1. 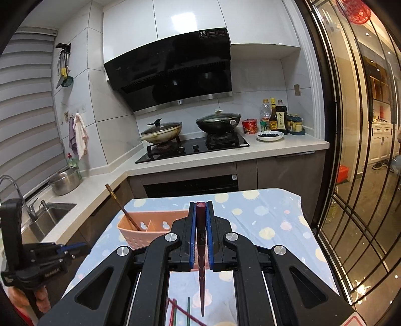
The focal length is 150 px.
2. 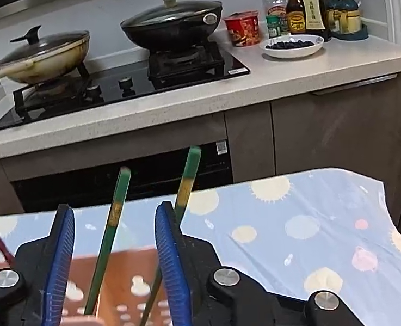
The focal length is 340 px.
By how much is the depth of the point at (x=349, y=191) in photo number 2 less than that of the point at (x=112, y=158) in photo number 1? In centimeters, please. 47.8 cm
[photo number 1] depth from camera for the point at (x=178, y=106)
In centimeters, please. 128.8 cm
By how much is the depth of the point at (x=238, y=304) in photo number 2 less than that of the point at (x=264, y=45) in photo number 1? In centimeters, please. 65.3 cm
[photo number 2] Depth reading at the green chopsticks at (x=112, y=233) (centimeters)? 23.0 cm
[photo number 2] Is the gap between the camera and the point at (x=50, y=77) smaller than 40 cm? Nope
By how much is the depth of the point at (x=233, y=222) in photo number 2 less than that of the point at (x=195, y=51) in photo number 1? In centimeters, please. 31.7 cm
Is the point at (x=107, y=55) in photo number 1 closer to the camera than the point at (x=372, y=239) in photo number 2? Nope
